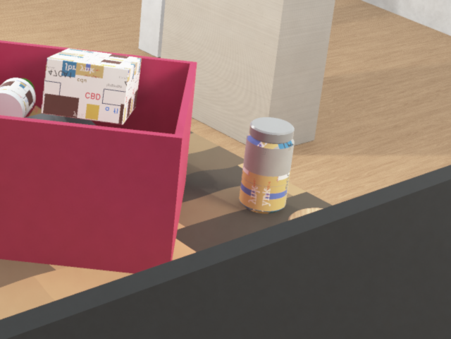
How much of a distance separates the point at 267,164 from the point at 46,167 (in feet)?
1.016

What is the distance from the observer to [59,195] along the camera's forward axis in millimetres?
1133

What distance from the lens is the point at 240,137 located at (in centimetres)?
326.0

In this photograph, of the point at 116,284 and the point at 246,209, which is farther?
the point at 246,209

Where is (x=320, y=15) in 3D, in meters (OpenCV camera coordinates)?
(0.289, -0.463, 3.141)

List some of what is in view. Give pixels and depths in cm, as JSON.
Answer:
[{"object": "jar", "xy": [267, 165], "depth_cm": 130.8}, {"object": "bottle", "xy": [16, 97], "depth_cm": 120.3}]

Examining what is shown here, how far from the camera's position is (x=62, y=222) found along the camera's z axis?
3.760 ft

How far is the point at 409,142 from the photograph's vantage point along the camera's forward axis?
3.425 m

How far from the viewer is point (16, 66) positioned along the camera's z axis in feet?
4.397

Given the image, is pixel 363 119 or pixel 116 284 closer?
pixel 116 284

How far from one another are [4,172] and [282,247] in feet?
1.470

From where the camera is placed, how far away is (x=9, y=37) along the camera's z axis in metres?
3.991

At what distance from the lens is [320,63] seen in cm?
322.6

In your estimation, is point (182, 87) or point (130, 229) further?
point (182, 87)

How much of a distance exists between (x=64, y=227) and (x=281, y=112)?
2.077 metres

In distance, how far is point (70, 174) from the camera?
3.683 feet

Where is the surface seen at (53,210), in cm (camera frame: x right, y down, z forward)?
(-18.8, 4.5, 114.1)

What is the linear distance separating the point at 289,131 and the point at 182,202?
16.9 cm
